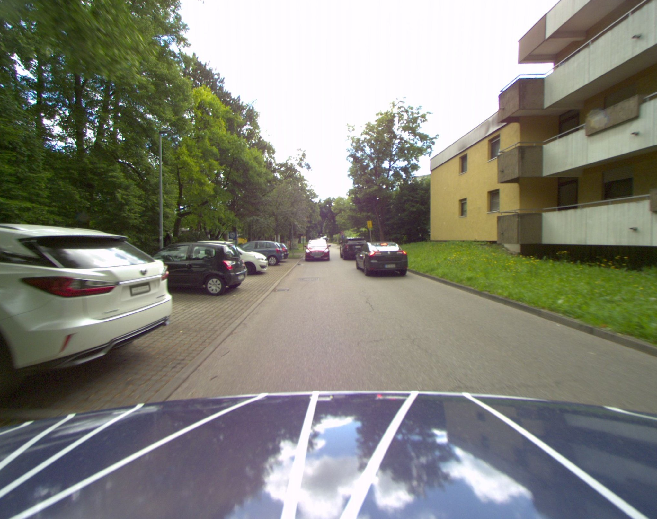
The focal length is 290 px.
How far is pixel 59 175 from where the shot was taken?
42.7ft

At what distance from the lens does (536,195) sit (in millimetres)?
13272

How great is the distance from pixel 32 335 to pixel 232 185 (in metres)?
25.1

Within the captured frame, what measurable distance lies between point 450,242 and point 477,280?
1178cm

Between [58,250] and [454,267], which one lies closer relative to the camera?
[58,250]

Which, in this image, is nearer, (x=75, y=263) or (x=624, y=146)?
(x=75, y=263)

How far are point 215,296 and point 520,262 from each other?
1121 cm

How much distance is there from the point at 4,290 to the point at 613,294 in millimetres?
9670

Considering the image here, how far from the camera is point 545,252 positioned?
1355cm

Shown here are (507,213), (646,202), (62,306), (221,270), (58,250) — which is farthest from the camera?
(507,213)

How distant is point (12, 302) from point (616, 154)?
1370 cm

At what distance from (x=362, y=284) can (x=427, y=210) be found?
20.7m

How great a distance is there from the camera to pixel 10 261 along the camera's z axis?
257cm

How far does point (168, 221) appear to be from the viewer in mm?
16911

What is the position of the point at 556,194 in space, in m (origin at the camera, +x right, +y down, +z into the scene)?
(10.08, -2.89, 13.28)

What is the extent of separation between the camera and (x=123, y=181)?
46.5ft

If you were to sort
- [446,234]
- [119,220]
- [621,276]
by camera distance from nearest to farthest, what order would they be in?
[621,276], [119,220], [446,234]

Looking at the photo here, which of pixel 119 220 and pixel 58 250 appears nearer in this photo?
pixel 58 250

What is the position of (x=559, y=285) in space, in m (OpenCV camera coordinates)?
(5.84, 0.65, 7.74)

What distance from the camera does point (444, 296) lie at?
322 inches

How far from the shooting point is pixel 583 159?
10.2 metres

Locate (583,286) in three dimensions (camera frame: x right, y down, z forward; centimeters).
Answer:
(627, 64, 753)

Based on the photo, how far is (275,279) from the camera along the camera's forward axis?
12377mm
